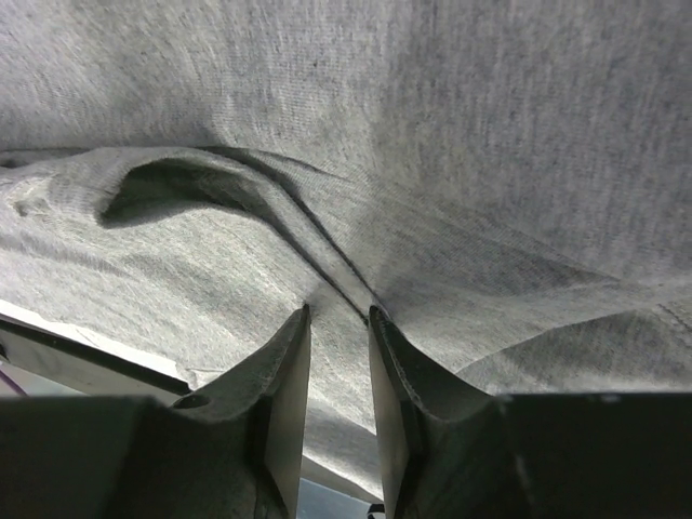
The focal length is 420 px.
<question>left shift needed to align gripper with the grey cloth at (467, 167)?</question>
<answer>no</answer>
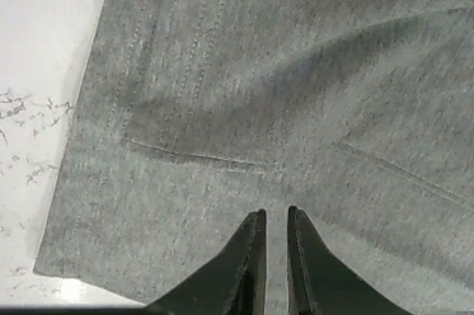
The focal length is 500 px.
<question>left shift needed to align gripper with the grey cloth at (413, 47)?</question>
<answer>no</answer>
